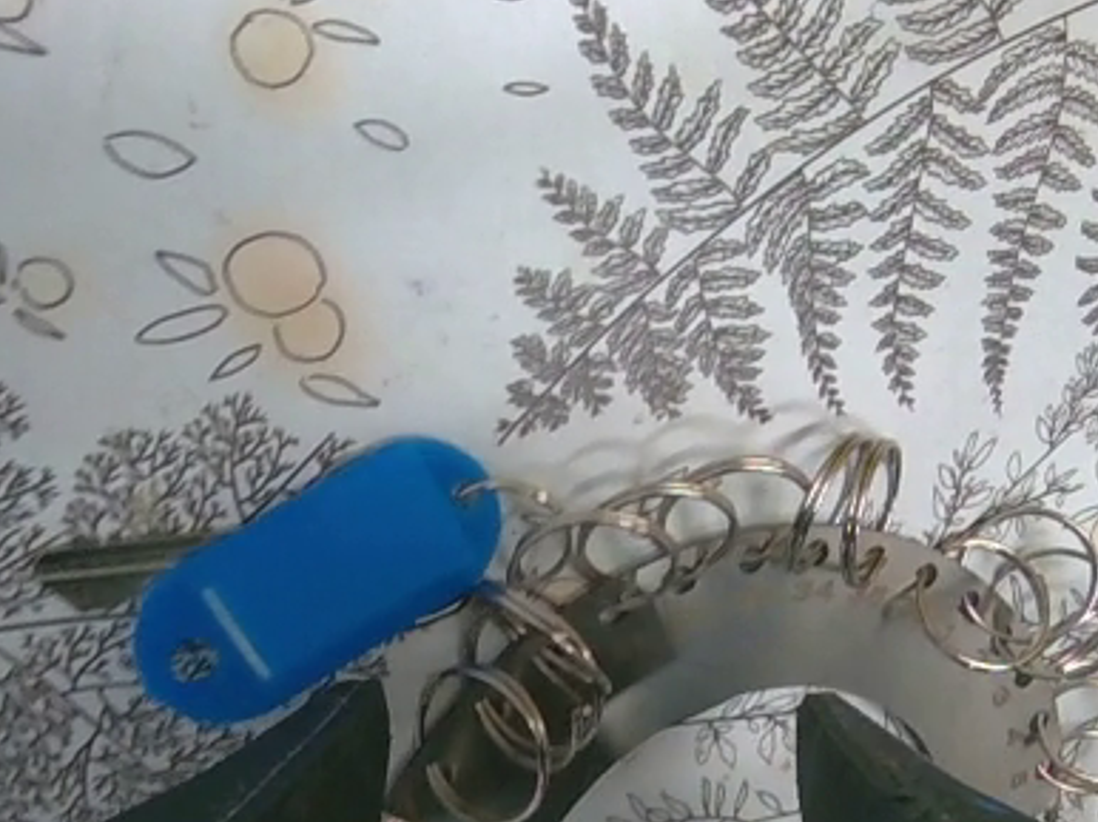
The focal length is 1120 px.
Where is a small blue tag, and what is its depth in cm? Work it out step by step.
Location: (382, 541)
Edges: (143, 684), (472, 492)
Size in the image = √((472 - 143)² + (684 - 492)²) = 381 px
Actual size ≈ 4.7 cm
Distance = focal length × actual size / size in the image = 1120 × 4.7 / 381 = 13.8 cm
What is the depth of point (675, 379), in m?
0.15
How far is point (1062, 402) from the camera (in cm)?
18.4
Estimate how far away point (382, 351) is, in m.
0.14
